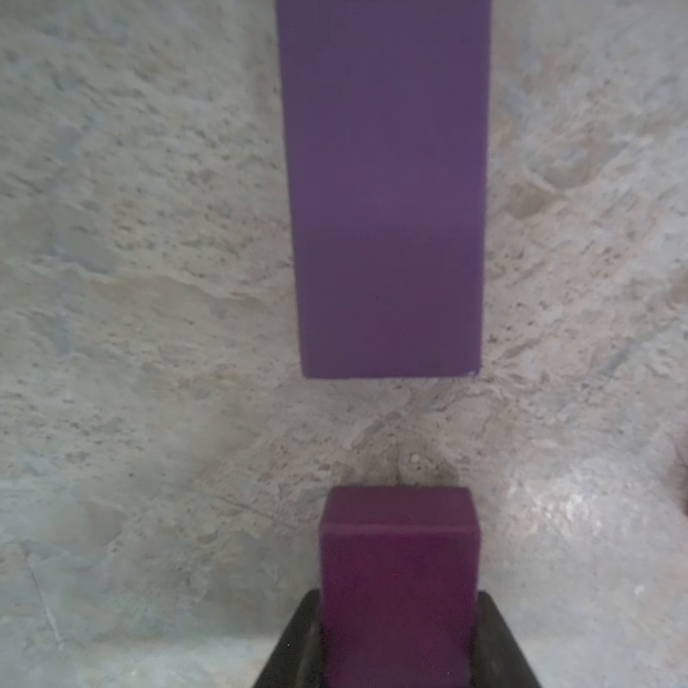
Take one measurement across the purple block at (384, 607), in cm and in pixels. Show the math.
Physical span ≈ 2.8 cm
Opposite edges: (321, 607), (475, 607)
Span in pixels = 475 − 321 = 154 px
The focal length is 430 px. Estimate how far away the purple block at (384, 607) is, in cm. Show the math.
Depth = focal length × physical span / span in pixels = 430 × 2.8 / 154 = 7.8 cm
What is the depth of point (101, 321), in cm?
7.9
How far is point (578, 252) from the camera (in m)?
0.077
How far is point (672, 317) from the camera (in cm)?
8.0
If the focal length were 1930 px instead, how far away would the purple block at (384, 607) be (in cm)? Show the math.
Depth = focal length × physical span / span in pixels = 1930 × 2.8 / 154 = 35.1 cm
